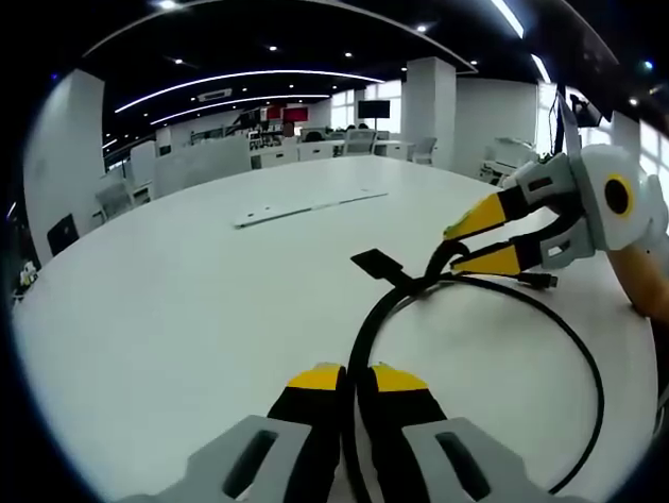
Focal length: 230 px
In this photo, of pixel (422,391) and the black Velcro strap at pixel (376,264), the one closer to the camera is pixel (422,391).
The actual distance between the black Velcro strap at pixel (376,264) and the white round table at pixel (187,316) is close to 7 inches.
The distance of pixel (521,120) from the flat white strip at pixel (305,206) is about 186 inches.
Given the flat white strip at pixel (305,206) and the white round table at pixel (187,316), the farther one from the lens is the flat white strip.
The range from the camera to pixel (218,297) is 7 inches.
